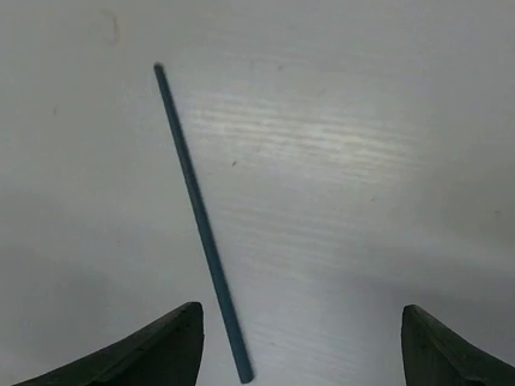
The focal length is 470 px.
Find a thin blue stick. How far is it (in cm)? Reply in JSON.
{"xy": [244, 371], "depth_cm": 27.9}
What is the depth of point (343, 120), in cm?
24.6
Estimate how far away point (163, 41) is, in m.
0.262
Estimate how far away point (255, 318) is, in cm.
27.4
